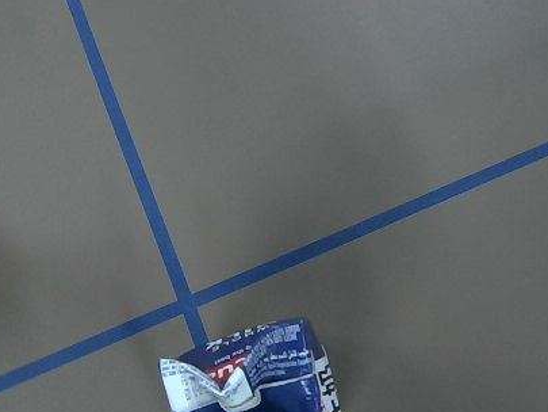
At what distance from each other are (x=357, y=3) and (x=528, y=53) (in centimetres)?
14.2

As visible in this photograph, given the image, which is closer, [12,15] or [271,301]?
[271,301]

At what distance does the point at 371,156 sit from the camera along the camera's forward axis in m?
0.47

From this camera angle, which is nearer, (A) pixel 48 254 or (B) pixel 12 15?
(A) pixel 48 254

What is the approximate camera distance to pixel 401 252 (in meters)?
0.45

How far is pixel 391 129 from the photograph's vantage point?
1.558 feet

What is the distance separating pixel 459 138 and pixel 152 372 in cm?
27.8

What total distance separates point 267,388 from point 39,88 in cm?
33.7

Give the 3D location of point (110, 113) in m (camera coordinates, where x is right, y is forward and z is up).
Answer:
(-0.124, 0.482, 0.070)

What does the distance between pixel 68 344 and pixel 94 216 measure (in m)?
0.09

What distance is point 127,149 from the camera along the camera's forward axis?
1.557 feet

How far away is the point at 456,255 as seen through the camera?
451mm

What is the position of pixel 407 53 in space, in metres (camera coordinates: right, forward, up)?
(0.106, 0.489, 0.121)

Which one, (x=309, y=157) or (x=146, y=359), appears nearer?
(x=146, y=359)

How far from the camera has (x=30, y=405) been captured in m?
0.43

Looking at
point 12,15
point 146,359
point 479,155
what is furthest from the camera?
point 12,15

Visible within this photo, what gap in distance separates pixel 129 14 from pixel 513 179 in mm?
326

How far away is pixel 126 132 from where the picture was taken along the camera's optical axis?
47.8cm

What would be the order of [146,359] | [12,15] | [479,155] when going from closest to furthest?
[146,359] < [479,155] < [12,15]

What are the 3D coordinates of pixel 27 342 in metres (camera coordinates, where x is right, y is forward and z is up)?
(-0.167, 0.444, -0.092)

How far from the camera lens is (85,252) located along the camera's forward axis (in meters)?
0.46

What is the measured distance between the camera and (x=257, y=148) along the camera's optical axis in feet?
1.55

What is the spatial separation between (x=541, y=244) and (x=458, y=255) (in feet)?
0.21
